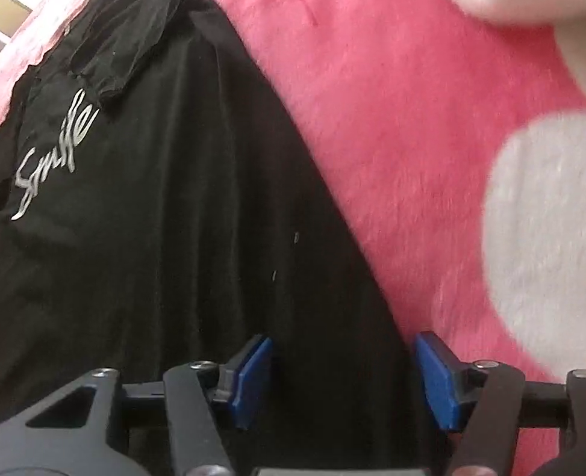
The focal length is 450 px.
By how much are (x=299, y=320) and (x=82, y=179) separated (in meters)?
0.226

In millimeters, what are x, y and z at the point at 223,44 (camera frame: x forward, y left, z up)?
(256, 45, 119)

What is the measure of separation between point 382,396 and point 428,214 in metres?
0.070

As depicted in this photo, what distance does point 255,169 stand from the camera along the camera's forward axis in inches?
8.30

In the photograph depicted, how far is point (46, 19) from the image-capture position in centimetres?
60.9

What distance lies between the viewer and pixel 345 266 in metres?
0.174

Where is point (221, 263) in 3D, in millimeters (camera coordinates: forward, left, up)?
(205, 33, -12)

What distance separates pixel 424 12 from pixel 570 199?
11.8 cm

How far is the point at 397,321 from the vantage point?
15.8cm

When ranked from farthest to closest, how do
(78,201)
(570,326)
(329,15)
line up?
(78,201)
(329,15)
(570,326)

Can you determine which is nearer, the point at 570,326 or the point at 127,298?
the point at 570,326

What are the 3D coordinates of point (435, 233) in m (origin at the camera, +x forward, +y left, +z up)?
(0.161, -0.053, 0.002)

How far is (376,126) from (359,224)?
46mm

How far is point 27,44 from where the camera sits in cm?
62.9

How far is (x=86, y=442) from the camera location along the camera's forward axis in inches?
2.47

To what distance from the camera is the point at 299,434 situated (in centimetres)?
16.2

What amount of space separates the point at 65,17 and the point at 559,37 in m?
0.633

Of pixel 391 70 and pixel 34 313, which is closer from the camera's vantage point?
pixel 391 70

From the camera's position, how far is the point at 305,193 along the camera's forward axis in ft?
0.635

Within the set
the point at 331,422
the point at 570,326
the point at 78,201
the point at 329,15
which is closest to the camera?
the point at 570,326

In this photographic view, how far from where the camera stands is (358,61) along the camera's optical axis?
8.10 inches

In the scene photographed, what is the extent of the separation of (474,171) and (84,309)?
0.782ft

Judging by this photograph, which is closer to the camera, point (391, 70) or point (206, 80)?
point (391, 70)
